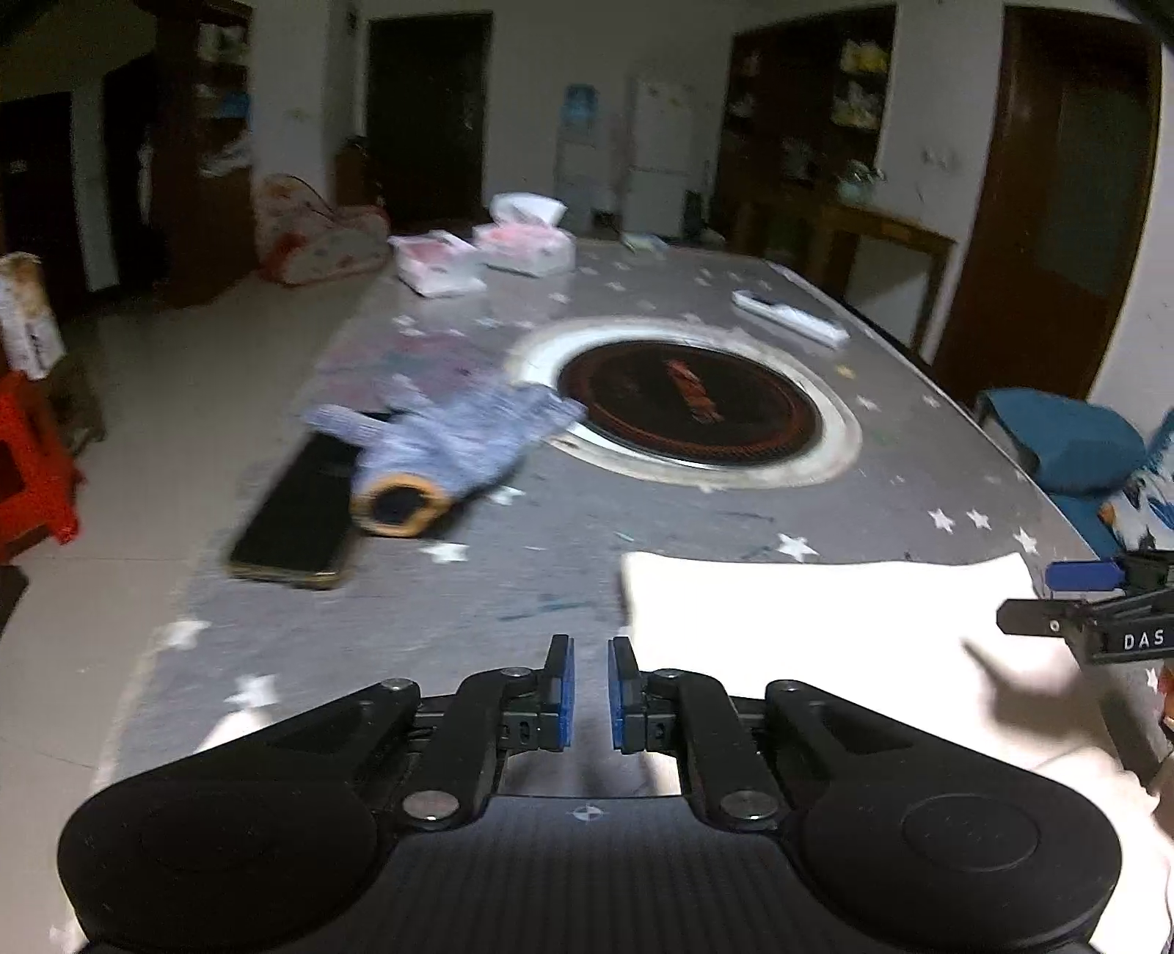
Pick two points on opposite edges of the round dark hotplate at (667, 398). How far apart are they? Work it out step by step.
Actual size ≈ 22.9 cm
Endpoints: (559, 377), (820, 429)
Apparent size = √((820 − 559)² + (429 − 377)²) = 266 px
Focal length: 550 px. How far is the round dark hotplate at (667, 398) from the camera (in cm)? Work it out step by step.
Depth = focal length × actual size ÷ apparent size = 550 × 22.9 ÷ 266 = 47.3 cm
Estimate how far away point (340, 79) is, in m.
2.794
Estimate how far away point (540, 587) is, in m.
0.271
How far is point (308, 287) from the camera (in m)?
2.744
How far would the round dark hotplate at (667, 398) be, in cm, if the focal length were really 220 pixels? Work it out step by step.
Depth = focal length × actual size ÷ apparent size = 220 × 22.9 ÷ 266 = 18.9 cm
